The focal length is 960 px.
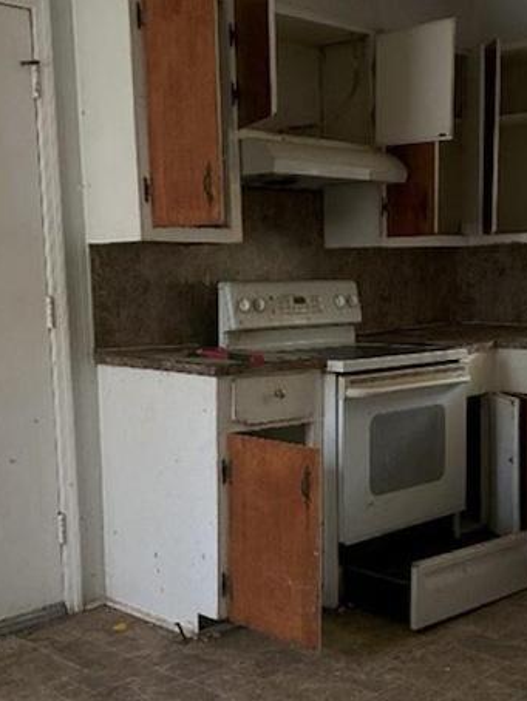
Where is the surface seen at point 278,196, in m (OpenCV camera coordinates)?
(0.06, -0.60, 3.80)

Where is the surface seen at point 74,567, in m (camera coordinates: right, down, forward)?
(-0.64, 0.74, 3.28)

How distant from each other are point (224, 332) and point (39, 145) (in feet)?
2.86

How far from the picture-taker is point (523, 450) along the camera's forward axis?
352cm

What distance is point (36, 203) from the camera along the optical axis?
3.13 m

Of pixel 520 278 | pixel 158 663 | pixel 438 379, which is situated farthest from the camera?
pixel 520 278

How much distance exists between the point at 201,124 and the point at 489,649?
1802 mm

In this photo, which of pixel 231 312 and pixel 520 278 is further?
pixel 520 278

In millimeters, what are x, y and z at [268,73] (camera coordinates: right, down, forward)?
(16, -844, 2962)

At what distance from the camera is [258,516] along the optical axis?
2.81 m

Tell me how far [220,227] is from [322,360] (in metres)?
0.55

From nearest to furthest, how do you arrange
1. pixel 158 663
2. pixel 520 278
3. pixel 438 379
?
pixel 158 663
pixel 438 379
pixel 520 278

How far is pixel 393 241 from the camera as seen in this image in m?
3.84

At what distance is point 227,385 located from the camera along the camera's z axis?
9.55ft

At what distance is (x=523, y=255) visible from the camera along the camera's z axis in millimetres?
4259

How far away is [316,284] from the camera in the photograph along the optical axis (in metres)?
3.70

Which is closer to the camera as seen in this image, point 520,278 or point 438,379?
point 438,379

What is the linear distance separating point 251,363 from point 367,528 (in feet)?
2.33

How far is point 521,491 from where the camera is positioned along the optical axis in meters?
3.53

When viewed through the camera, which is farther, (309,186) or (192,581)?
(309,186)

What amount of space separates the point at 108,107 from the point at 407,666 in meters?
1.96

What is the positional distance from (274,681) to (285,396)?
87 centimetres

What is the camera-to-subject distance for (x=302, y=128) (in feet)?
12.6
